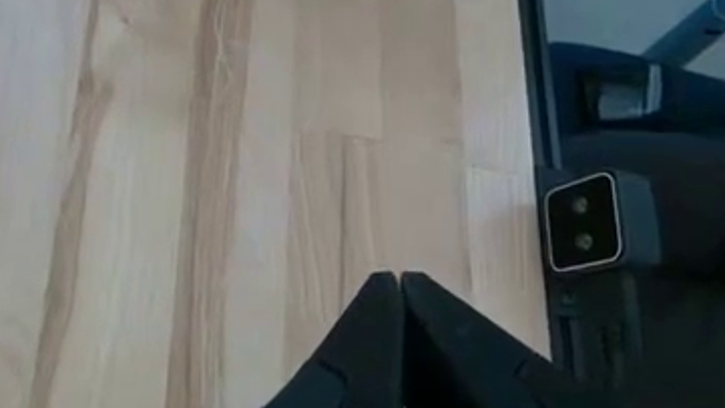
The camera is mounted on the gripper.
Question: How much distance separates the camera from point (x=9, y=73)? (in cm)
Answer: Roughly 24.8 cm.

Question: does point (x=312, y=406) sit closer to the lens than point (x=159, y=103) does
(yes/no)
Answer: yes

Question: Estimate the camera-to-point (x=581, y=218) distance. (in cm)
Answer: I'd say 31.3 cm.

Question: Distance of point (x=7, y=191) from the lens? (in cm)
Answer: About 23.6 cm.

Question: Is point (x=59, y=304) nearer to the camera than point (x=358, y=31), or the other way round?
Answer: Point (x=59, y=304) is the nearer one.

